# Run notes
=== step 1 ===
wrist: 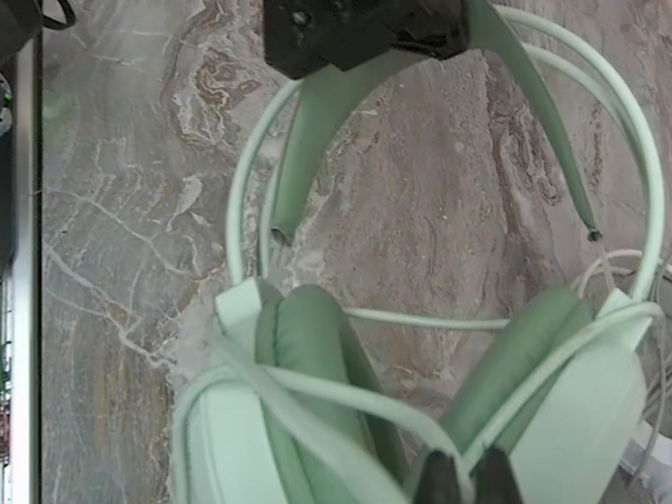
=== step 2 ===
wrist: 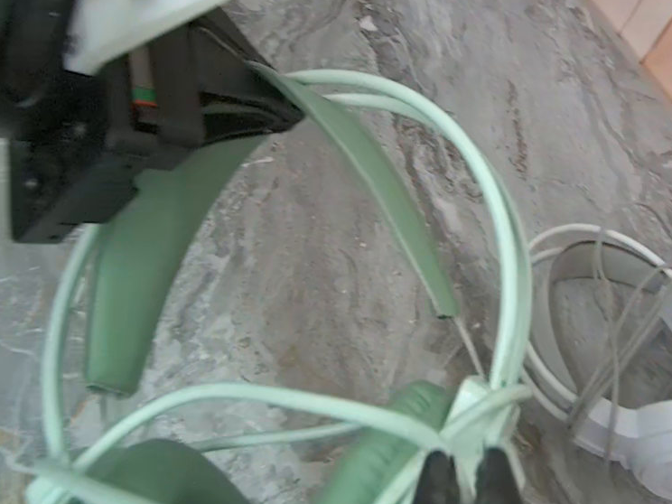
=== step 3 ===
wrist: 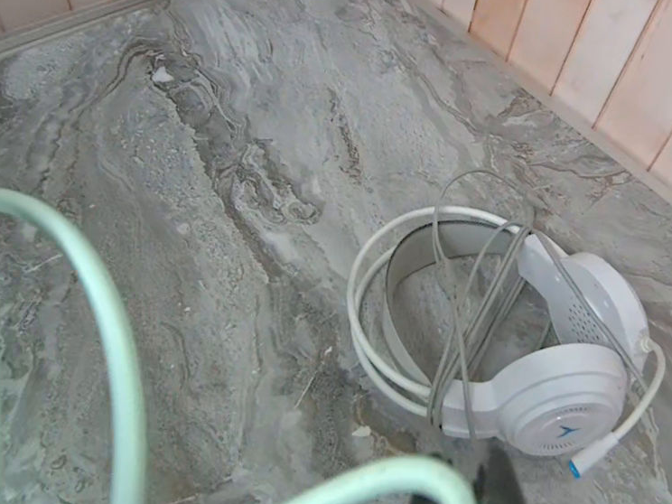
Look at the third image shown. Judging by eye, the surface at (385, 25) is 699 mm from the camera.
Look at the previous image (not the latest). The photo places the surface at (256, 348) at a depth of 469 mm.
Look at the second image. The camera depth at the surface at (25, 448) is 431 mm.
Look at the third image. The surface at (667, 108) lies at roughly 566 mm from the camera.
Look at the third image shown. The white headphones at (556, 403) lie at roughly 383 mm from the camera.
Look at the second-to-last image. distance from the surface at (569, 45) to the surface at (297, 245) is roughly 409 mm
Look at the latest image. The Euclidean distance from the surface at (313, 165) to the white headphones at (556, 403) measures 306 mm.
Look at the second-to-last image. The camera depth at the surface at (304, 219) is 519 mm.
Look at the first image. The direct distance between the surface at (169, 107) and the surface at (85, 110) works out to 55 mm.
